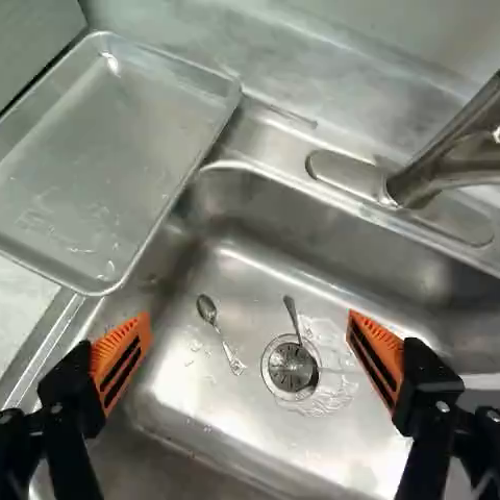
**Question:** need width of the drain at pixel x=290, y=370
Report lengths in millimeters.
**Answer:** 101

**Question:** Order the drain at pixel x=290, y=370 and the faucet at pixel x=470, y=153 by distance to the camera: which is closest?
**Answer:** faucet

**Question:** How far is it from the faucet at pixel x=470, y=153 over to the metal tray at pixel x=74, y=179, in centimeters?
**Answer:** 40.3

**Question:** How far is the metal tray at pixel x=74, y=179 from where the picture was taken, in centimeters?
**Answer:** 28.8

